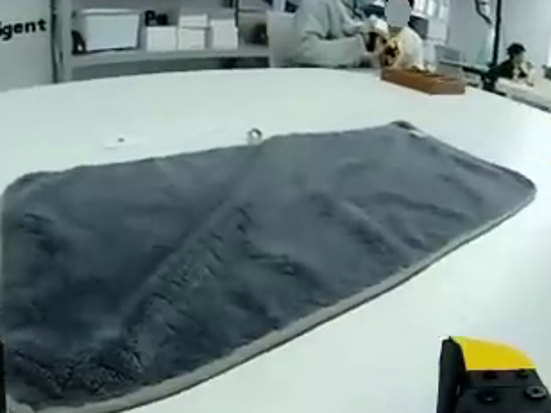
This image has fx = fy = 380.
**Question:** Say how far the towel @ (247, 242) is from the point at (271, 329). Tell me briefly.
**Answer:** Estimated: 9.9 cm.

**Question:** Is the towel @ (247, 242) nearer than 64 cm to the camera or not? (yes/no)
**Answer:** Yes.

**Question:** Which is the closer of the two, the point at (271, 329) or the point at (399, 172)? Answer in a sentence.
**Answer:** The point at (271, 329) is the nearer one.

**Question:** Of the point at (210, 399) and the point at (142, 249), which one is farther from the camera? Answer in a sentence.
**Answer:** That's the point at (142, 249).

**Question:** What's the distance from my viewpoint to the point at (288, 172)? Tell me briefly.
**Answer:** Roughly 45.3 cm from the viewpoint.

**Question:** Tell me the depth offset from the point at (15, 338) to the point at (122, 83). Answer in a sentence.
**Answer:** It's 75.5 cm farther away.

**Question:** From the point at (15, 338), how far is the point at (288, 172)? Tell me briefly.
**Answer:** Roughly 34.5 cm.

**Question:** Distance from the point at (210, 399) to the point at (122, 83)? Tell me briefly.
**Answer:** Around 94.8 cm.

